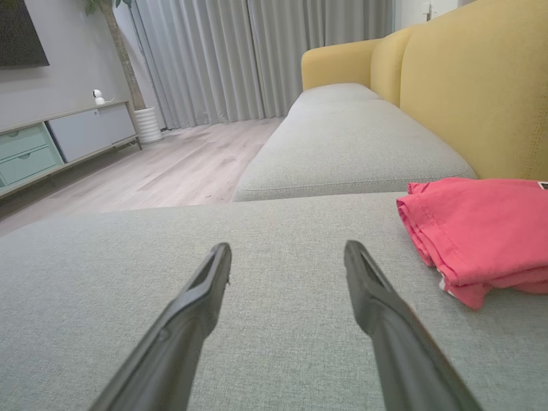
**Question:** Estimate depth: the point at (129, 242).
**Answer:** 39.4 centimeters

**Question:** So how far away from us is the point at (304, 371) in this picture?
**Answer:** 18.8 centimeters

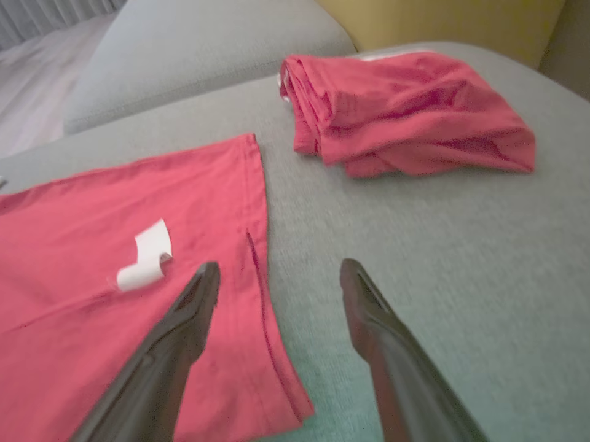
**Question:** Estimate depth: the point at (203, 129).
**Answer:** 29.6 centimeters

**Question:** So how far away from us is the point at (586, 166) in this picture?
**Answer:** 21.2 centimeters

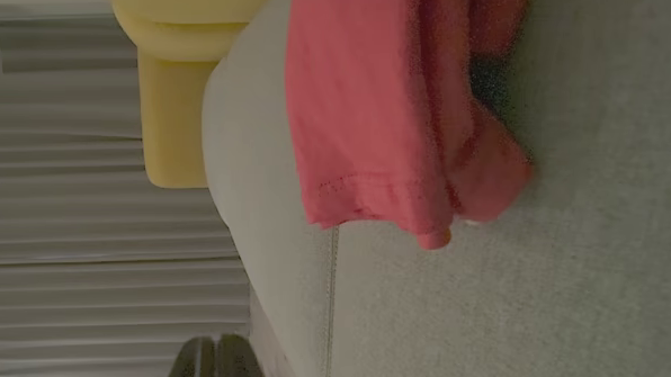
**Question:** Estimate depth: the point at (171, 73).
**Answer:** 272.6 centimeters

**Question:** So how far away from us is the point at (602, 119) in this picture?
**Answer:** 17.3 centimeters

